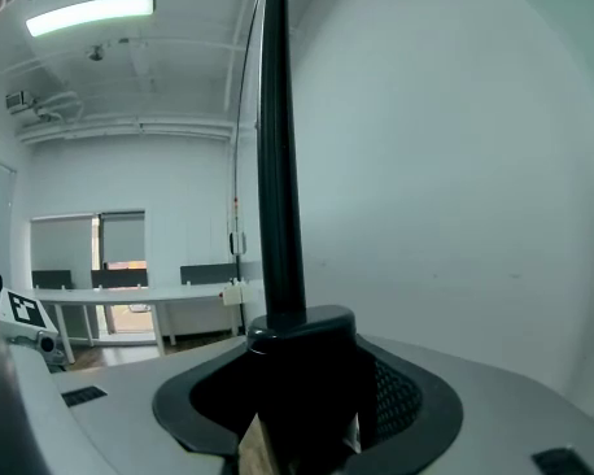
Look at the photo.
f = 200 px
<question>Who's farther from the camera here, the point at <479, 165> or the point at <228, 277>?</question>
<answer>the point at <228, 277></answer>
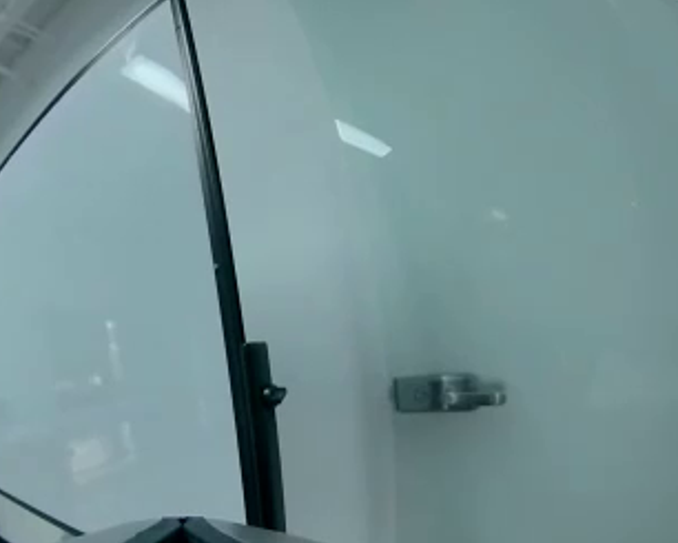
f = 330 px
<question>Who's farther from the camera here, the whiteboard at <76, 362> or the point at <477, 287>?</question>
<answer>the point at <477, 287></answer>
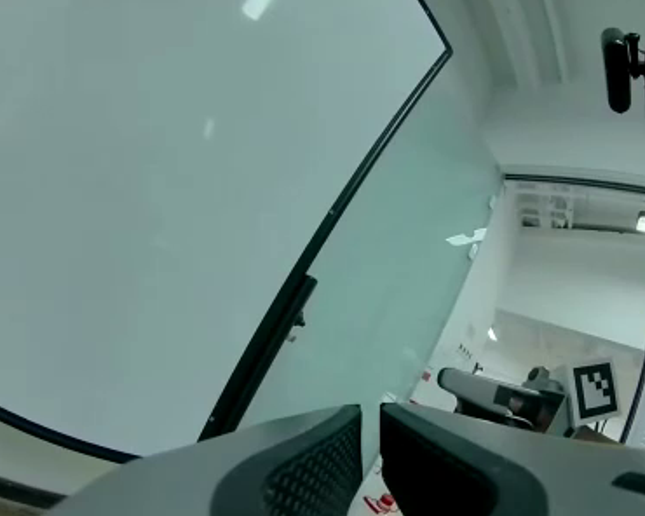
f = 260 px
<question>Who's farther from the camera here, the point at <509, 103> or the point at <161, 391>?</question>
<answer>the point at <509, 103></answer>
